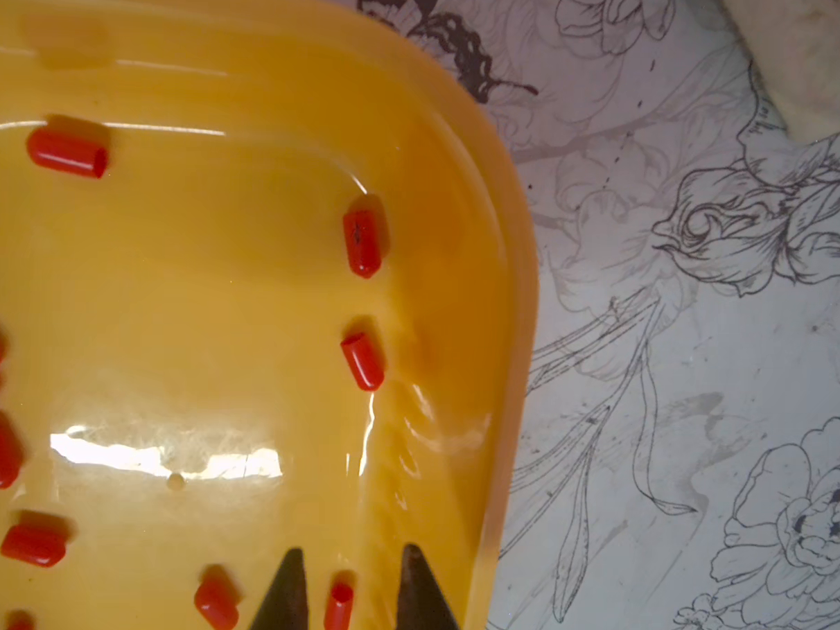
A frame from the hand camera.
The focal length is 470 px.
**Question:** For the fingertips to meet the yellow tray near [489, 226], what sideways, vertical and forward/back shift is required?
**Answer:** right by 2.4 cm; up by 6.3 cm; forward by 2.0 cm

